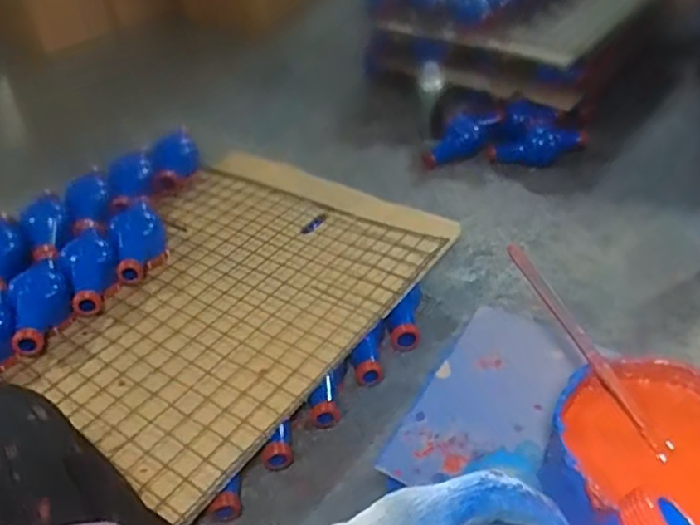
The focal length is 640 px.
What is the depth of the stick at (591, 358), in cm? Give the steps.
Edge pixels: (508, 247), (665, 452)
Actual span ≈ 23.5 cm
Apparent span = √((665 − 508)² + (452 − 247)²) = 258 px
Depth = focal length × actual span / apparent span = 640 × 23.5 / 258 = 58.3 cm
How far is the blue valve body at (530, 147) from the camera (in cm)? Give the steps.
Edge pixels: (487, 150), (581, 145)
Actual span ≈ 21.7 cm
Apparent span = √((581 − 487)² + (150 − 145)²) = 94 px
Depth = focal length × actual span / apparent span = 640 × 21.7 / 94 = 147.7 cm
